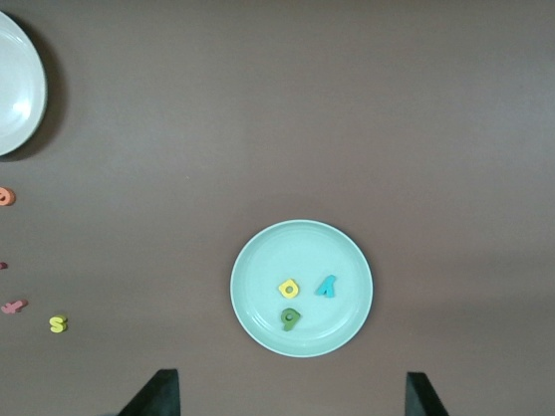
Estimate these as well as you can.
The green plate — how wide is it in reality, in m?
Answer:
0.20 m
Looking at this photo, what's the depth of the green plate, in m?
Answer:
0.55 m
